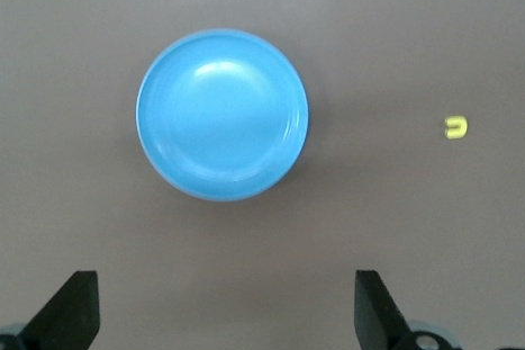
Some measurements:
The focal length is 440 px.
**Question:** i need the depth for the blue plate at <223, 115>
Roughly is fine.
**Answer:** Approx. 52 centimetres.

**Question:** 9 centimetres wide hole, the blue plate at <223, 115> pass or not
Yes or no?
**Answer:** No.

